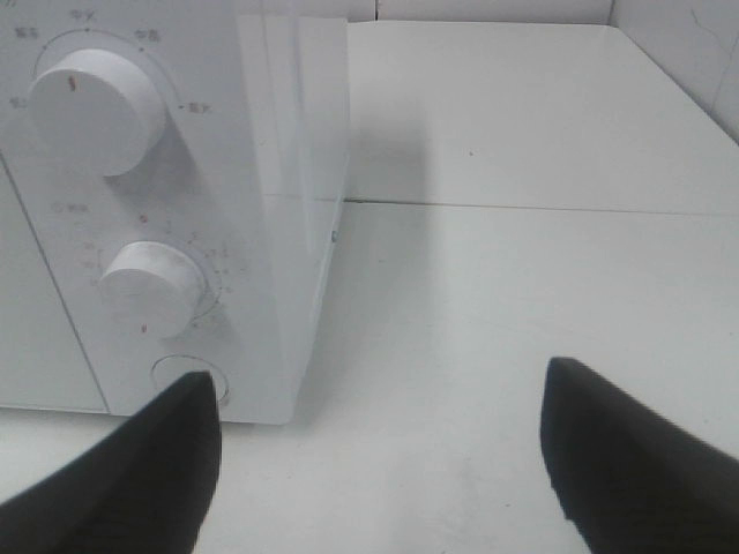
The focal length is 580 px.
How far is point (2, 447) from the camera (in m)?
0.28
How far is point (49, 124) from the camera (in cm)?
17.7
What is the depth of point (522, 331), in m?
0.37
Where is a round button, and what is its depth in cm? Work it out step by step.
Location: (96, 109)
Edges: (57, 152), (140, 68)
Apparent span = √((140 - 57)² + (152 - 68)²) = 118 px
True span ≈ 3.8 cm
Distance = focal length × true span / apparent span = 580 × 3.8 / 118 = 18.7 cm
